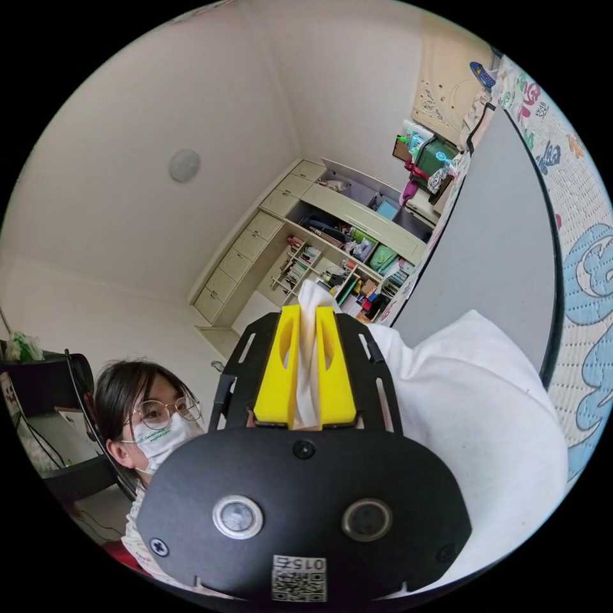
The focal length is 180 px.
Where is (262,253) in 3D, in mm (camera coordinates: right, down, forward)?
(-975, -1307, 3859)

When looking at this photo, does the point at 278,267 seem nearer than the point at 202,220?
No

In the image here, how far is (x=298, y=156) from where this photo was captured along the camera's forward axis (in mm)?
3593

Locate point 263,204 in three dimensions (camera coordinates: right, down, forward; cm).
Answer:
(-101.6, -253.5, 378.0)

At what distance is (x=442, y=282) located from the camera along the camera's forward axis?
0.575 meters

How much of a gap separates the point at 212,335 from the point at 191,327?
54.4 centimetres

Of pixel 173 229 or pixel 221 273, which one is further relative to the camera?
pixel 221 273

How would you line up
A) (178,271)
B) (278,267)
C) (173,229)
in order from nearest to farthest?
(173,229), (178,271), (278,267)

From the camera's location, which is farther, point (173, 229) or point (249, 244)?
point (249, 244)

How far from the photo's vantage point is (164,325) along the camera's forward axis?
2.635 meters

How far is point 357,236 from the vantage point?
3.463 metres

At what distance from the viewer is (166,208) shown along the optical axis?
2.143 meters

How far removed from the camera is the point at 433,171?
5.278 ft

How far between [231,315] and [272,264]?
1672mm

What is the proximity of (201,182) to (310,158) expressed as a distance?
2720 millimetres

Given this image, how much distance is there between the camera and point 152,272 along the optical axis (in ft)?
8.798

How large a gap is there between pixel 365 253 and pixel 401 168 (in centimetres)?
182.1

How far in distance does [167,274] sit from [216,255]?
1225 mm

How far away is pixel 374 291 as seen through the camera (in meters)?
3.356

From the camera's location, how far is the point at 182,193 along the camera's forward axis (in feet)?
7.244

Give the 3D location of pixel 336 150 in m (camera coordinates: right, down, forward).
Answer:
(0.633, -3.372, 2.850)

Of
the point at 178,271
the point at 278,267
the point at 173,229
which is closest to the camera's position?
the point at 173,229

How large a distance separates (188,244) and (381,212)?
4107 millimetres
